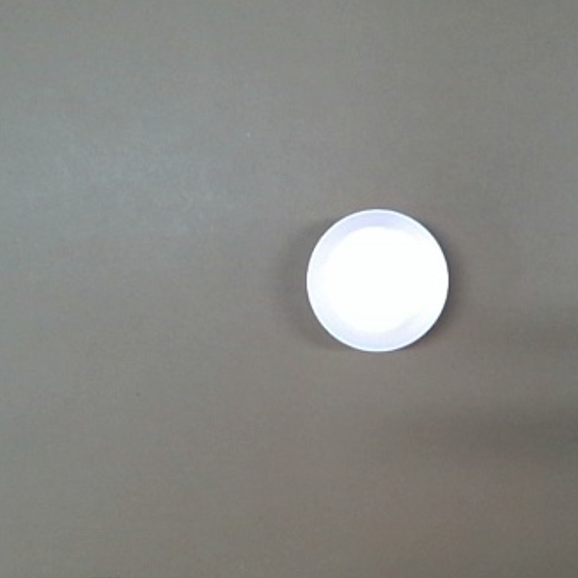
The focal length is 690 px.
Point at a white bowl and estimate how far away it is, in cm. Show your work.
Pixel: (376, 268)
Endpoints: (307, 280), (447, 280)
Apparent size = 447 − 307 = 140 px
Actual size ≈ 12.2 cm
Distance = focal length × actual size ÷ apparent size = 690 × 12.2 ÷ 140 = 60.1 cm
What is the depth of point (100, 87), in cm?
59.8
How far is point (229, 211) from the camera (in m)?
0.617
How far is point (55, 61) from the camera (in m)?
0.595
